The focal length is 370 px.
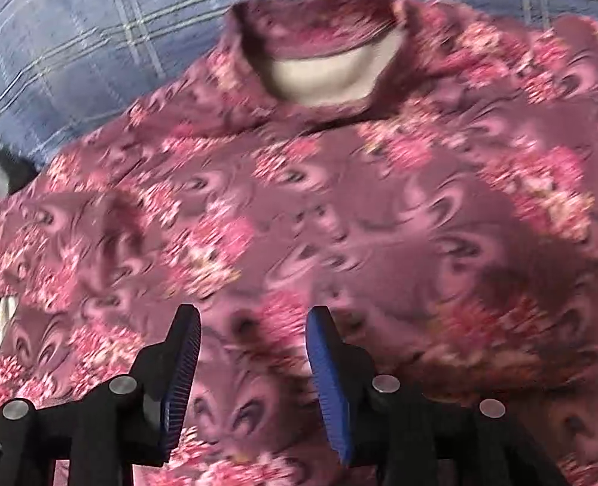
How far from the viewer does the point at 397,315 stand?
0.14 m

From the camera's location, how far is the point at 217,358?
6.11 inches

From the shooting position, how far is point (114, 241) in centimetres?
21.6

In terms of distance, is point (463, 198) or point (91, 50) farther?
point (91, 50)

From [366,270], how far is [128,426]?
0.11 metres

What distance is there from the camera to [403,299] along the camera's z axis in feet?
0.47

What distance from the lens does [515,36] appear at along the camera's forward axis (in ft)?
0.59

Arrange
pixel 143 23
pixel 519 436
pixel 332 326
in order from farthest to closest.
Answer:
pixel 143 23, pixel 332 326, pixel 519 436

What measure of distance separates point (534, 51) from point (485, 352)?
16.8 centimetres

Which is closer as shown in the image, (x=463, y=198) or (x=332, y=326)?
(x=332, y=326)

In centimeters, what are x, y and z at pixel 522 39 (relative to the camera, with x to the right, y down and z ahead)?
(14.6, -12.0, 17.3)

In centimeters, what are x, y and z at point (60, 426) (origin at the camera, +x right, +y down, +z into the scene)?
(-5.1, 4.3, 6.3)

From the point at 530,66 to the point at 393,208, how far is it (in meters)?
0.12

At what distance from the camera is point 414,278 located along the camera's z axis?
14.6cm

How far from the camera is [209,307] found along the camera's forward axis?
17.0 cm

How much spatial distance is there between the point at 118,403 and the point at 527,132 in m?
0.21

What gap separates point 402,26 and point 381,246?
4.85 inches

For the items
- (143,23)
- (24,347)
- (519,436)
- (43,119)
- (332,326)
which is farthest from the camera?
(43,119)

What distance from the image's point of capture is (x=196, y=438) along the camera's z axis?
5.42 inches

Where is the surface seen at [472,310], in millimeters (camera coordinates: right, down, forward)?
(68, 27, 131)

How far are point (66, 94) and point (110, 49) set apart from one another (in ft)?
0.28

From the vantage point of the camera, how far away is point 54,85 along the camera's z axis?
30.1 centimetres

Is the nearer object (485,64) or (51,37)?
(485,64)
